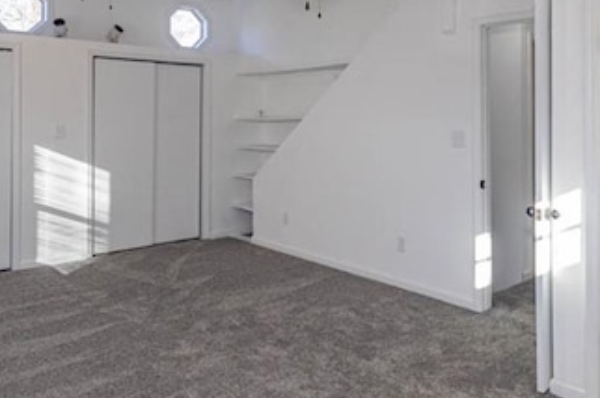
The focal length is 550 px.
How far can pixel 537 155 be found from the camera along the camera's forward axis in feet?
9.24

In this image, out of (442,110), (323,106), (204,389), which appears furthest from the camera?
(323,106)

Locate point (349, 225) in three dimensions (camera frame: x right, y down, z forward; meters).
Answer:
(0.45, 0.22, 5.01)

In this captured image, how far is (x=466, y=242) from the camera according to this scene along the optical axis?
13.4 ft

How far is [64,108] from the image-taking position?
17.1 ft

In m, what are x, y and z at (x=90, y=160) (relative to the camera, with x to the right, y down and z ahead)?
(-2.04, -0.39, 5.45)

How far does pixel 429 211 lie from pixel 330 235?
1170 millimetres

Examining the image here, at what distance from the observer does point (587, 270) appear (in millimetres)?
2751

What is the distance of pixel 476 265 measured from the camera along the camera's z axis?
13.2 ft

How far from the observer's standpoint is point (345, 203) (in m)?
5.03

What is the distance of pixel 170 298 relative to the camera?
437cm

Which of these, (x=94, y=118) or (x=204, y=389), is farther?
(x=94, y=118)

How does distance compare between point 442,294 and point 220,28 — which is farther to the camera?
point 220,28

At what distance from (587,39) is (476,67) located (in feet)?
4.35

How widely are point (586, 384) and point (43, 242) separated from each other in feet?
14.9

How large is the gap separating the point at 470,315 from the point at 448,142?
4.10 ft

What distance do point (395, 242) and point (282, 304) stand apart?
108cm

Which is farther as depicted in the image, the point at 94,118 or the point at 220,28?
the point at 220,28

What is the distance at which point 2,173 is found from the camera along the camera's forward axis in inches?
197

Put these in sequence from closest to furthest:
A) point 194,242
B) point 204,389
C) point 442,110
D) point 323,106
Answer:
1. point 204,389
2. point 442,110
3. point 323,106
4. point 194,242

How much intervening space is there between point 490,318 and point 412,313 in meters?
0.53

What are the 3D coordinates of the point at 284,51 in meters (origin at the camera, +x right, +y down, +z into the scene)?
(-0.18, -1.70, 6.14)

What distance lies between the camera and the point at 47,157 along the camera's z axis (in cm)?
520
